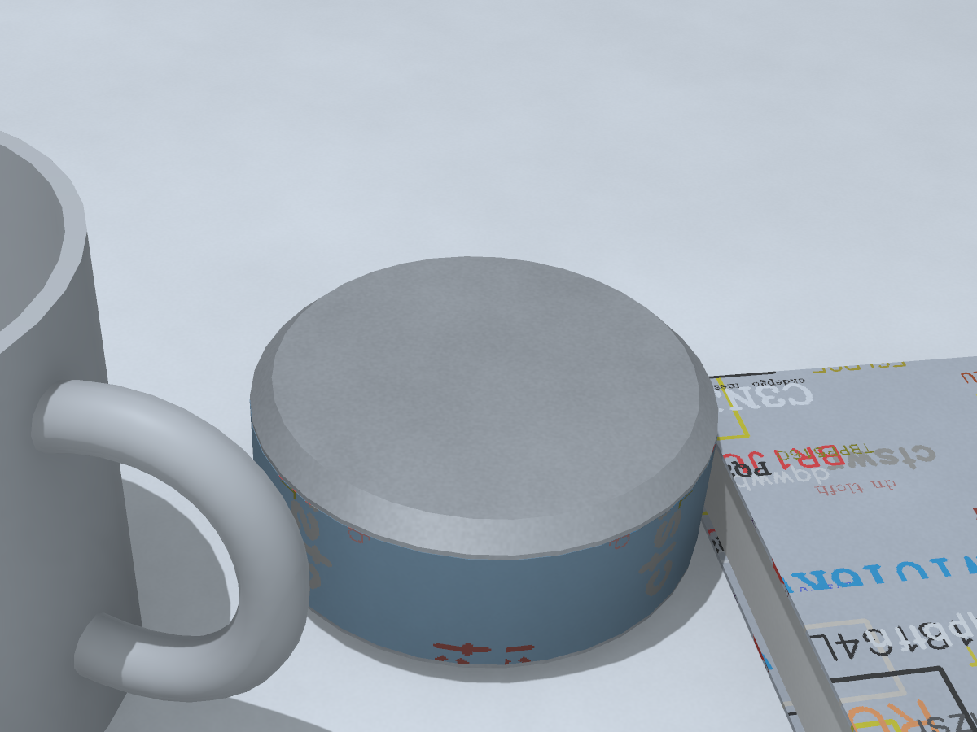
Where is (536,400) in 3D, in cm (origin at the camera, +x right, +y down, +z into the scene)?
(0.8, 0.6, 25.0)

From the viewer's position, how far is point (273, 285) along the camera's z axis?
0.34m

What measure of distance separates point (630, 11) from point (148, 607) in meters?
0.30

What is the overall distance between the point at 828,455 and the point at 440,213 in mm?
138

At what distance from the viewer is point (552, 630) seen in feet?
0.78

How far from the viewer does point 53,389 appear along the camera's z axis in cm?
18.8

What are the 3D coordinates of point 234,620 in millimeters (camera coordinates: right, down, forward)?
(-36, 36, 202)

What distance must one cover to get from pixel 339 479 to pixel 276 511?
0.142 feet

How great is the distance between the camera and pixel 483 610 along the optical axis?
0.23 meters

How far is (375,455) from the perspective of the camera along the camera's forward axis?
235 mm

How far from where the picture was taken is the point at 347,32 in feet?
1.48

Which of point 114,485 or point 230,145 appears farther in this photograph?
point 230,145

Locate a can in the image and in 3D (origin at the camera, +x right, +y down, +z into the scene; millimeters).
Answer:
[486,458], at (0, 15, 236)

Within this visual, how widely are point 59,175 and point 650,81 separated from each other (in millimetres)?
257

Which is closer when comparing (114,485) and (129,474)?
(114,485)

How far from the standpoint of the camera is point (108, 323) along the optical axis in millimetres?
320

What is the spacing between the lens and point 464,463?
0.772ft

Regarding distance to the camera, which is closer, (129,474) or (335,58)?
(129,474)
